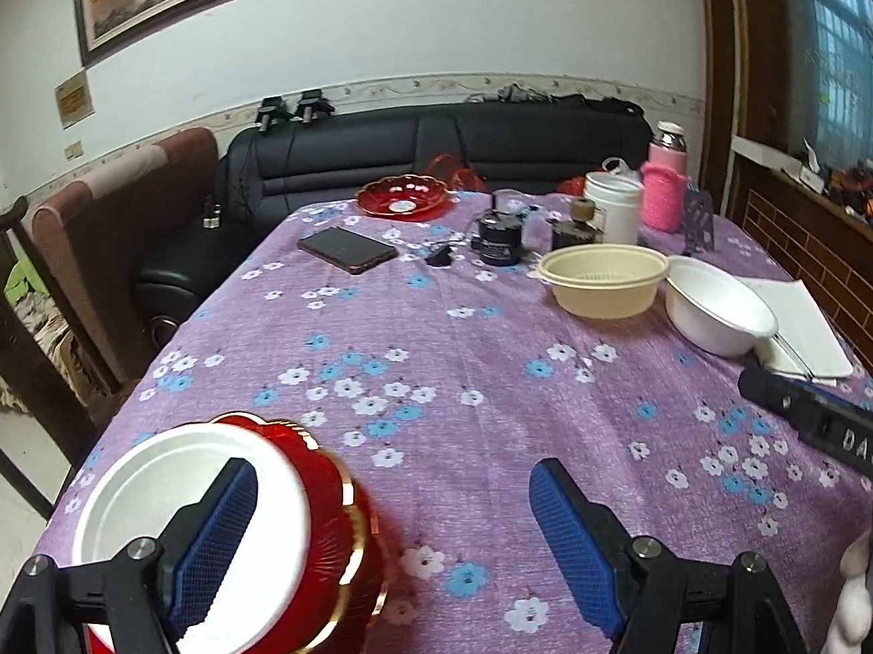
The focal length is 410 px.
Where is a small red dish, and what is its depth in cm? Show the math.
Location: (396, 198)
Opposite edges: (357, 203), (447, 191)
Size in the image = √((447 − 357)² + (203 − 191)²) = 91 px
True size ≈ 16.2 cm
Depth = focal length × true size / size in the image = 410 × 16.2 / 91 = 73.0 cm
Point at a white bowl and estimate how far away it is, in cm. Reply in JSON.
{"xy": [696, 282], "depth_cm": 37.9}
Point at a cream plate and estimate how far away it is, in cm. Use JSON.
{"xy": [170, 468], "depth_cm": 19.6}
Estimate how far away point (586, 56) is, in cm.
125.5
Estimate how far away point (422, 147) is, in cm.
138.0
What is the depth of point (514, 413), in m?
0.31
